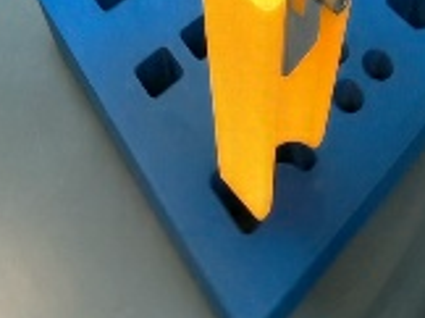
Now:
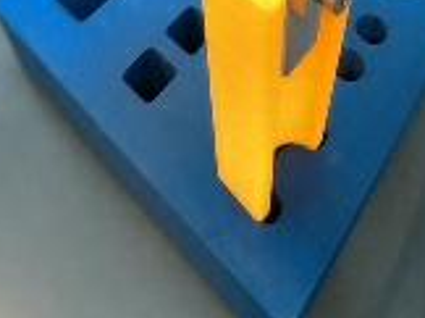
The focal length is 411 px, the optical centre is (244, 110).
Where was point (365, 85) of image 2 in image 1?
[363, 117]
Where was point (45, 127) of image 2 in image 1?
[67, 101]
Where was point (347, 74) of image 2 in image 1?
[347, 106]
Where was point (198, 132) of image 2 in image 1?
[194, 134]
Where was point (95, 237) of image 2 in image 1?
[97, 212]
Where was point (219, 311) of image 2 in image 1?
[198, 305]
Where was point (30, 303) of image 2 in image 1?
[33, 259]
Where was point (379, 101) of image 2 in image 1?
[373, 137]
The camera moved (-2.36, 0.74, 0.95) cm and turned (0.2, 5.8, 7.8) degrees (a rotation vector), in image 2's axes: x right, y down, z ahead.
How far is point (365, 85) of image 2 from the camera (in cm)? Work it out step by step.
Match in image 1: (363, 117)
Lens distortion: small, but non-square pixels can throw off triangulation
Depth ~ 22.1 cm
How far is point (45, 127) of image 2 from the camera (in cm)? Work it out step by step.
Match in image 1: (67, 101)
Lens distortion: small
With the camera's turn undone = (67, 101) rotated by (-0.2, -5.8, -7.8) degrees = (16, 130)
Parallax in x = 16 - 45 = -29 px
Pixels from centre = 16 - 244 = -228 px
Depth = (focal length * move right - pixels from centre * move ahead) / parallax = (411 * (-2.36) - (-228) * 0.95) / (-29) = (-969.96 - (-216.6)) / (-29) = -753.36 / (-29) = 26.0 cm
